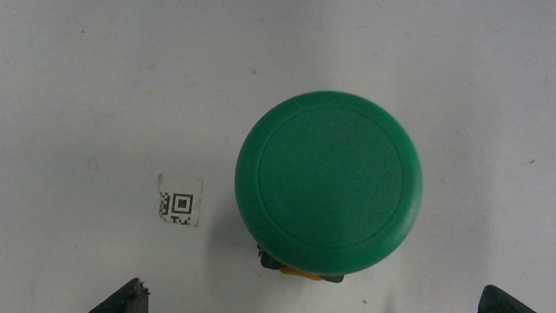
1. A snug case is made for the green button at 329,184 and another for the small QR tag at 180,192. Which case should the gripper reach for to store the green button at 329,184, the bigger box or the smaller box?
The bigger box
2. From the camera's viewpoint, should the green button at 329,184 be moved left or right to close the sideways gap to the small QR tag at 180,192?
Left
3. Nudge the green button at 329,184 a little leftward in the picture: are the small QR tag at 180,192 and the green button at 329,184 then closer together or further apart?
Closer together
